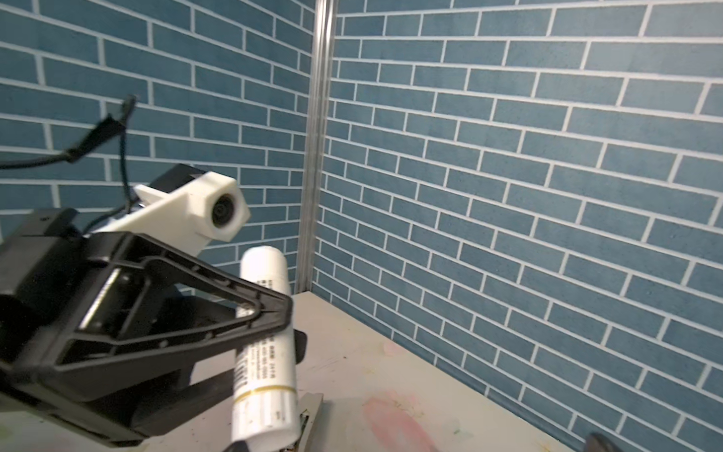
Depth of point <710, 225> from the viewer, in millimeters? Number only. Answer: 378
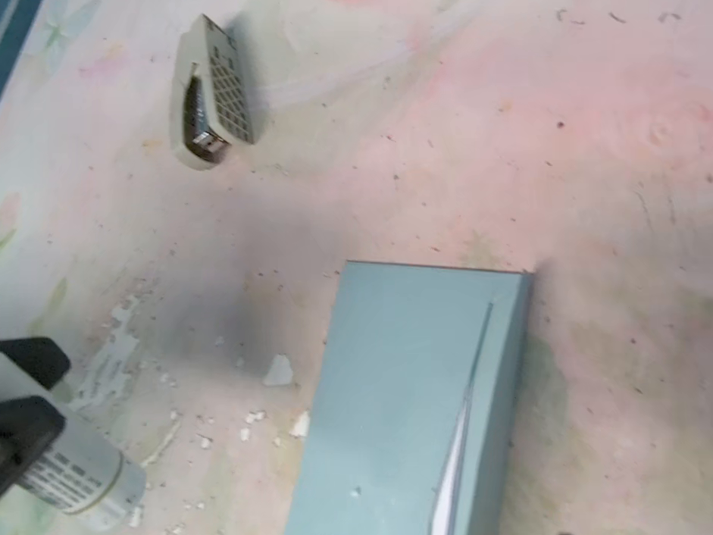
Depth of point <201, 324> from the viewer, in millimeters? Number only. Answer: 353
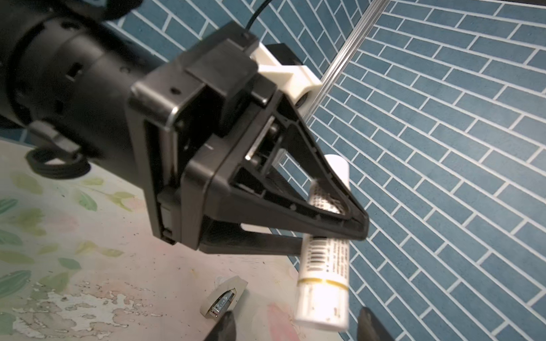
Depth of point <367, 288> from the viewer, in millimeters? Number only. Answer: 543
